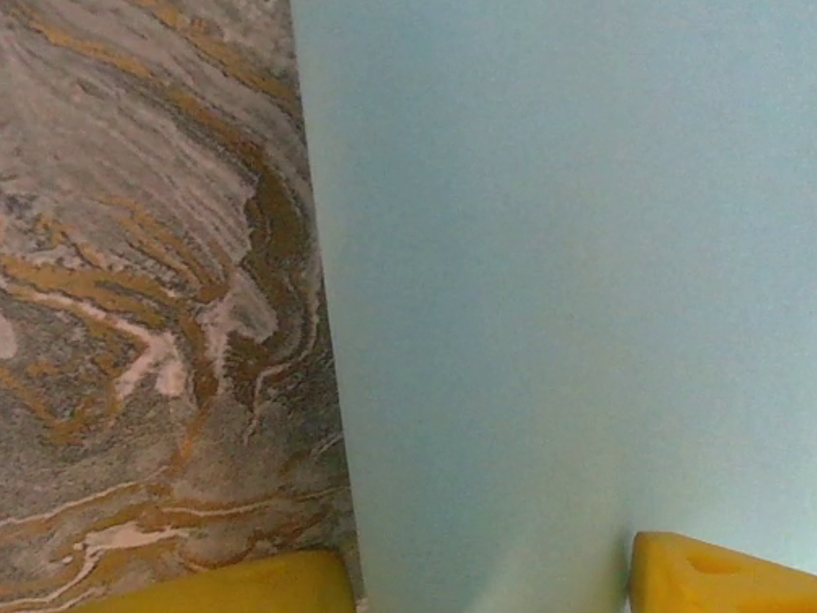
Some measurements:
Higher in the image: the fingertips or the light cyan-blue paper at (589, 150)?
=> The light cyan-blue paper at (589, 150) is higher in the image.
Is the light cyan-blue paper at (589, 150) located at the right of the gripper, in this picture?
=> yes
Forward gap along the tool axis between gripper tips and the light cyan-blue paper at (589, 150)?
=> 1.4 cm ahead.
